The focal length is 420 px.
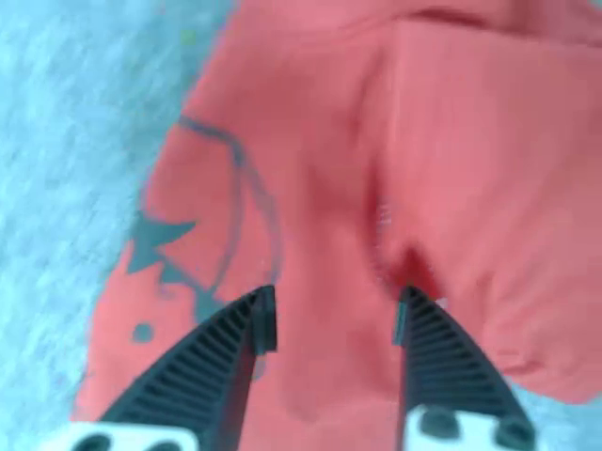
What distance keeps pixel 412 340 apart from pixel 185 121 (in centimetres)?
11.4

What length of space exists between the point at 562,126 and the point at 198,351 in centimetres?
14.0

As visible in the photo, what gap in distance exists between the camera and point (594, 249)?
0.503 feet

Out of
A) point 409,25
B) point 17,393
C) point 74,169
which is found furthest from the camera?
point 17,393

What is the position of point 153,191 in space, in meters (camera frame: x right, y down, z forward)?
(-0.057, -0.014, 0.167)

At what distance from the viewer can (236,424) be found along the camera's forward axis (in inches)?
3.81

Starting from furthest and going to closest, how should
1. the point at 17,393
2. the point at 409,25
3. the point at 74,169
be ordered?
1. the point at 17,393
2. the point at 74,169
3. the point at 409,25

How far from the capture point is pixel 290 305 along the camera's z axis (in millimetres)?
159

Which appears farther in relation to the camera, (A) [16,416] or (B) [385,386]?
(A) [16,416]

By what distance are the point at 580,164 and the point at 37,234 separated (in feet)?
0.694

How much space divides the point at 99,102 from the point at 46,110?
23mm

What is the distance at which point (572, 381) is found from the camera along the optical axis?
162 mm

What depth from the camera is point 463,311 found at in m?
0.162

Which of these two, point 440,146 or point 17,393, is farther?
point 17,393

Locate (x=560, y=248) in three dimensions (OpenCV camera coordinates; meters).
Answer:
(0.095, 0.008, 0.155)

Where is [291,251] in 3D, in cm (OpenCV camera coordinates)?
(-0.3, 0.9, 16.2)

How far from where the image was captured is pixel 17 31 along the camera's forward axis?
164mm

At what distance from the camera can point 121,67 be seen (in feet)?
0.531

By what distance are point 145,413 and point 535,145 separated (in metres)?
0.146

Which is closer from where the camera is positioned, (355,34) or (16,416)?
(355,34)

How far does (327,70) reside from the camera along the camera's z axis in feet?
0.503

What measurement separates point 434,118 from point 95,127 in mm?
129

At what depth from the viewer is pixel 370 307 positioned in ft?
0.510
